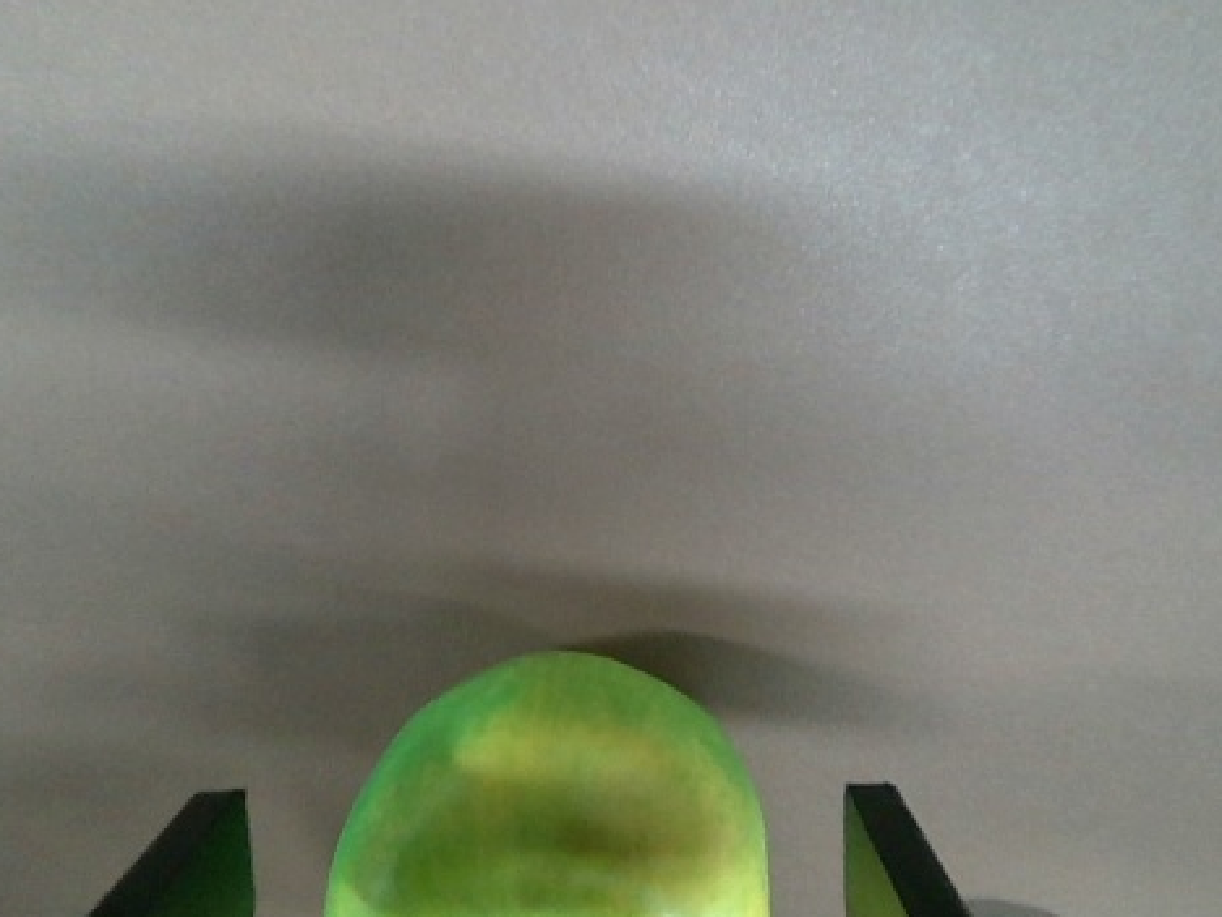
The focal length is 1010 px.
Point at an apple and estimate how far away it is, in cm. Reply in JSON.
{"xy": [552, 889], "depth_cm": 15.9}
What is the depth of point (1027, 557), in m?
0.205
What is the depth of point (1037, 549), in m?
0.205
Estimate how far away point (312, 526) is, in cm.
21.3
